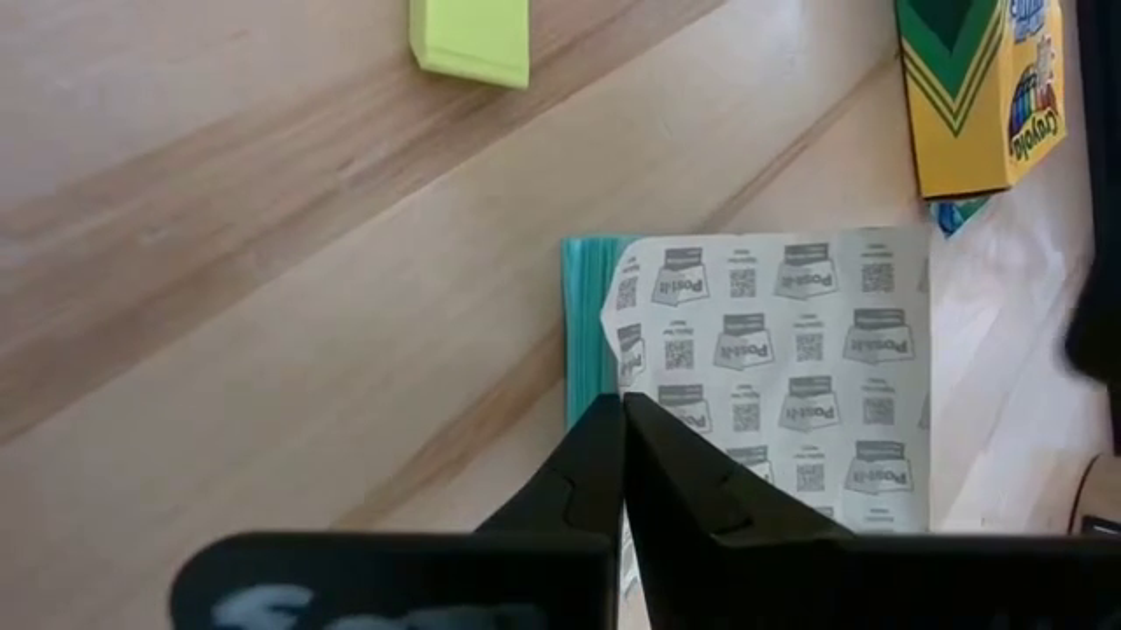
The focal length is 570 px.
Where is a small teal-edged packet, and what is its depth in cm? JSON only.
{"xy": [769, 385], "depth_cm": 12.8}
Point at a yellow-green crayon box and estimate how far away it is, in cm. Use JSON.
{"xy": [981, 88], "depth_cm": 18.2}
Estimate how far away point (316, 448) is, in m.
0.090
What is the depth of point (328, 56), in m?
0.086
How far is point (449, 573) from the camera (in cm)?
3.6
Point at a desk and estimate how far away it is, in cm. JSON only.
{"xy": [230, 333], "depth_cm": 8.1}
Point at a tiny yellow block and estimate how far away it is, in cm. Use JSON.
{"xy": [468, 35], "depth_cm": 9.4}
